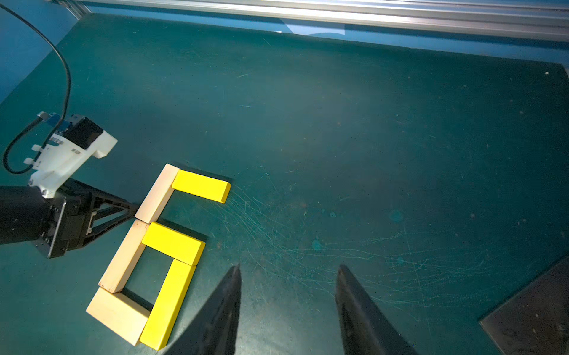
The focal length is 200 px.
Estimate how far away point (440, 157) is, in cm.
30.3
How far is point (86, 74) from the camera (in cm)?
49.0
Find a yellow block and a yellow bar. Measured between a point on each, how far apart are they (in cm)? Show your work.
Yellow block: pixel (157, 330), depth ≈ 25.6 cm
Yellow bar: pixel (170, 242), depth ≈ 29.3 cm
Difference in the image plane ≈ 9.5 cm
Depth difference = 29.3 − 25.6 = 3.7 cm
Total distance = √(difference in the image plane² + depth difference²) = √(9.5² + 3.7²) = 10.2 cm
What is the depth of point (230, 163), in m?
0.34
